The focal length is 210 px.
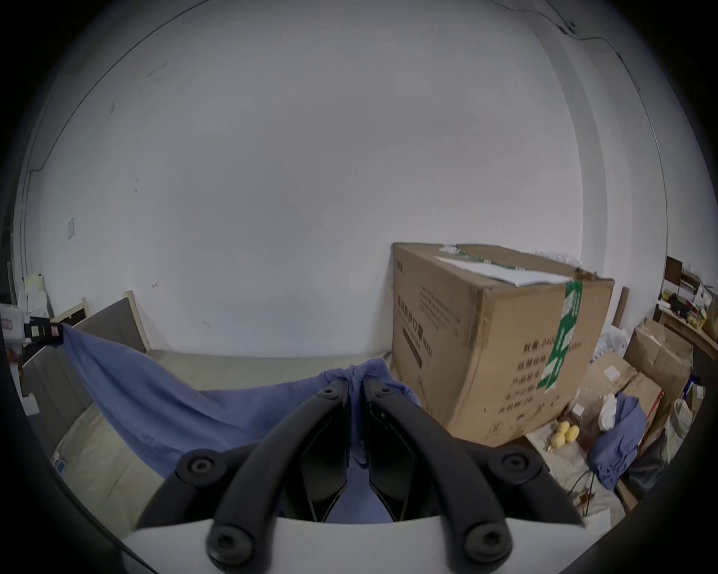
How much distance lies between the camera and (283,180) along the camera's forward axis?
744mm

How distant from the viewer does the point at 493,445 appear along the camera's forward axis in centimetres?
40.9

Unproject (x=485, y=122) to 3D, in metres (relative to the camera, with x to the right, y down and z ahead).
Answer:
(0.600, -0.782, 0.685)

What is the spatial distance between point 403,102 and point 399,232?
58.9 centimetres

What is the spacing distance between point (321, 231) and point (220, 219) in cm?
45.7

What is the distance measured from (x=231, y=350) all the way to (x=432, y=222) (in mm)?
1143

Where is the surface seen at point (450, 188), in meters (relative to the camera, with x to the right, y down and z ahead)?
(0.387, -0.422, 0.790)

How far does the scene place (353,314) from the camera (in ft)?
3.047

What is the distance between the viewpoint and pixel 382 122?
2.272ft

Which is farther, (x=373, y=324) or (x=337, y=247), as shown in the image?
(x=373, y=324)

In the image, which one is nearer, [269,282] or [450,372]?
[450,372]

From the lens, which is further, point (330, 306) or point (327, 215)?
point (330, 306)

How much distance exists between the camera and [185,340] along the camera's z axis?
35.66 inches

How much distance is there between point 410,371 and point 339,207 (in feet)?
2.160

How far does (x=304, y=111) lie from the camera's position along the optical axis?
65.8cm

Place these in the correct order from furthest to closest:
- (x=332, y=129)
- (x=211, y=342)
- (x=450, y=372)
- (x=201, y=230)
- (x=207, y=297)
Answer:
(x=211, y=342) → (x=207, y=297) → (x=201, y=230) → (x=332, y=129) → (x=450, y=372)

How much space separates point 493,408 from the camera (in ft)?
1.139

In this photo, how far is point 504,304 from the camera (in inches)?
10.86

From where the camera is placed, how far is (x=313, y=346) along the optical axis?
3.149ft

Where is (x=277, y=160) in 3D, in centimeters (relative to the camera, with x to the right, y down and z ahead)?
(-32.9, -50.9, 71.6)

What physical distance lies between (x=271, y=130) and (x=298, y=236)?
482 millimetres

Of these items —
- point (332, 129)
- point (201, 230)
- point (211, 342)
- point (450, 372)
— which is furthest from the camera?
point (211, 342)

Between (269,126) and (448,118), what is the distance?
76.6cm
